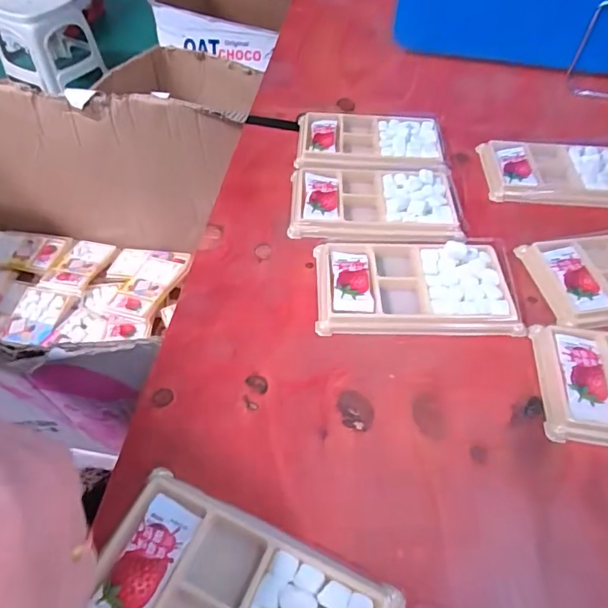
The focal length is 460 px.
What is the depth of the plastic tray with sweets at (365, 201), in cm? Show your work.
Opposite edges: (291, 204), (456, 206)
Real size ≈ 13.7 cm
Size in pixels = √((456 − 291)² + (206 − 204)²) = 165 px
Distance from the camera = focal length × real size / size in pixels = 460 × 13.7 / 165 = 38.2 cm
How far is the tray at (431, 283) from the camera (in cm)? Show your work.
Opposite edges: (317, 288), (509, 288)
Real size ≈ 13.7 cm
Size in pixels = 509 − 317 = 192 px
Distance from the camera = focal length × real size / size in pixels = 460 × 13.7 / 192 = 32.8 cm
